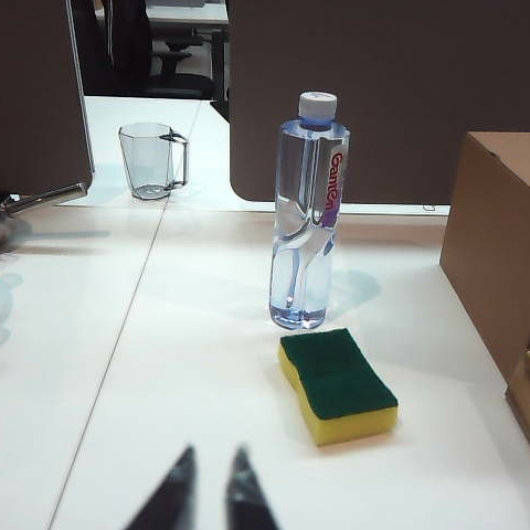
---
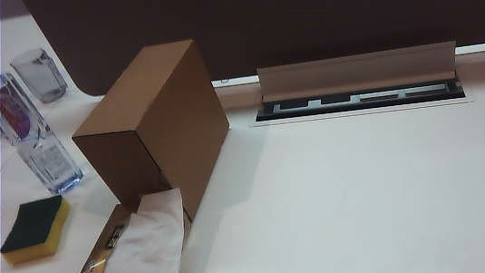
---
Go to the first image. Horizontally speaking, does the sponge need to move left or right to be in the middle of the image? left
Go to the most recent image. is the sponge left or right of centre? left
